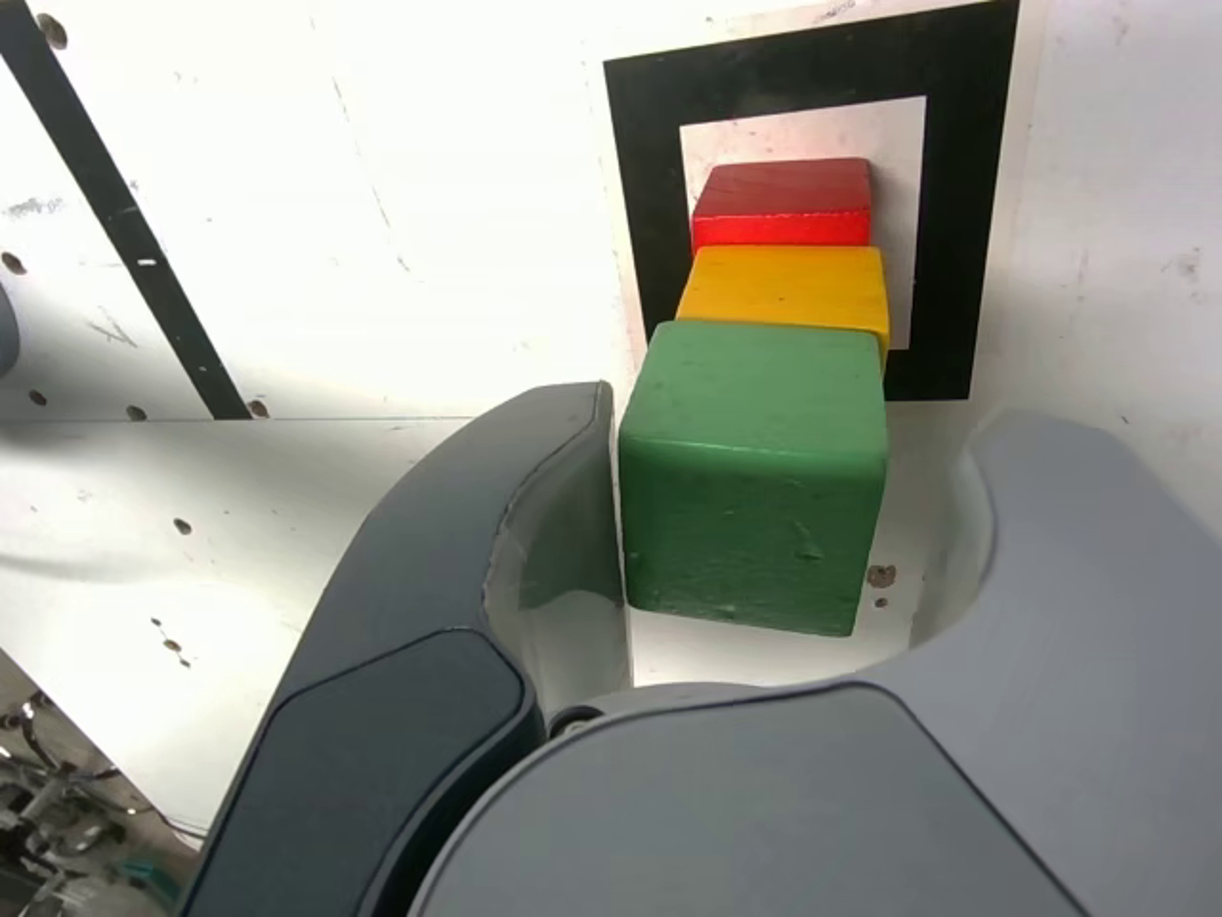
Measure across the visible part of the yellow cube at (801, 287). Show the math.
Actual size ~ 4.3 cm
Edges: (692, 268), (887, 303)
Apparent size = sqrt((887 - 692)**2 + (303 - 268)**2) = 198 px
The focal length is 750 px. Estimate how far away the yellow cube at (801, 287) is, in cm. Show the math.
Depth = focal length * actual size / apparent size = 750 * 4.3 / 198 = 16.3 cm
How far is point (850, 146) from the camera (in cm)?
19.2
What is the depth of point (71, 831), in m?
2.668
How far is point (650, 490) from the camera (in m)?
0.112
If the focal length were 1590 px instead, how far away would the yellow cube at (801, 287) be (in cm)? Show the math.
Depth = focal length * actual size / apparent size = 1590 * 4.3 / 198 = 34.5 cm
